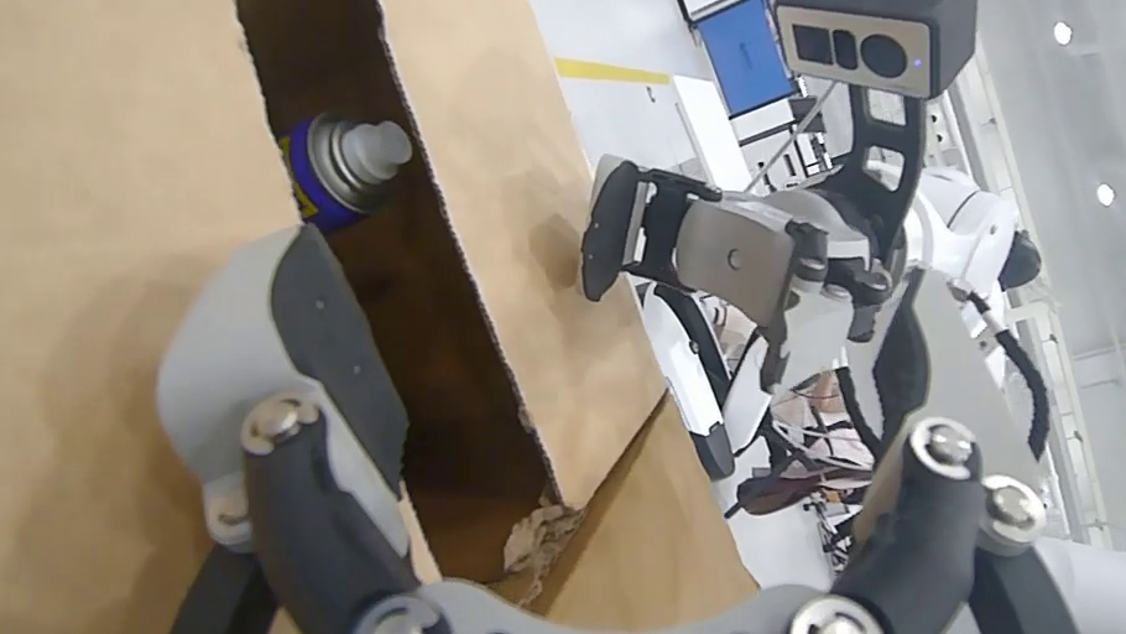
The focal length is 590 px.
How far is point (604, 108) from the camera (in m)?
3.104
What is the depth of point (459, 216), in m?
0.207
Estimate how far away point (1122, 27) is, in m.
4.728
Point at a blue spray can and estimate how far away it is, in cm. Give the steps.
Pixel: (339, 169)
Opposite edges: (335, 117), (367, 213)
Span in the image = √((367 − 335)² + (213 − 117)²) = 101 px
Real span ≈ 3.8 cm
Depth = focal length × real span ÷ span in the image = 590 × 3.8 ÷ 101 = 22.2 cm
